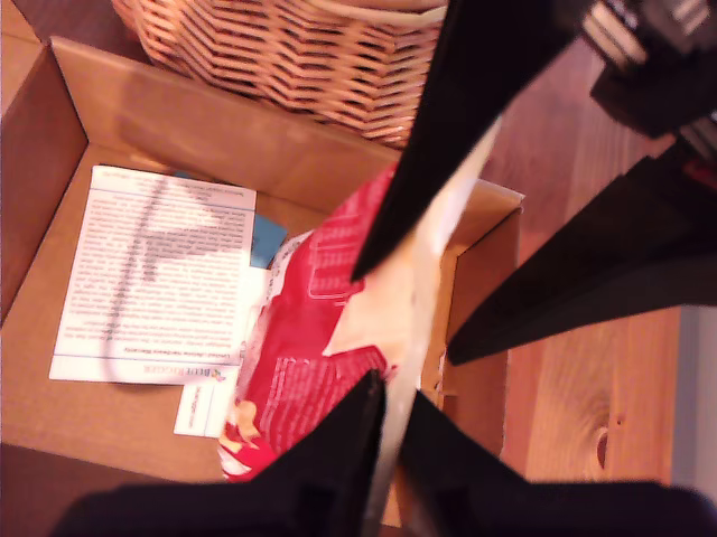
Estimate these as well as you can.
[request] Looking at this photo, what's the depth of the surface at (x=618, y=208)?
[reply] 13.6 cm.
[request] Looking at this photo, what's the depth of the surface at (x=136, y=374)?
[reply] 21.9 cm.
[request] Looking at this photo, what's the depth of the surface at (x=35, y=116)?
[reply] 19.6 cm.
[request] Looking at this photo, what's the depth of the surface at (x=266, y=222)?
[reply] 25.6 cm.
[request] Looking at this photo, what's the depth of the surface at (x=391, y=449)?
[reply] 9.9 cm.
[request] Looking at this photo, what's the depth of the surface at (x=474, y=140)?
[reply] 10.8 cm.
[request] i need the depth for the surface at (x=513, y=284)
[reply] 14.6 cm.
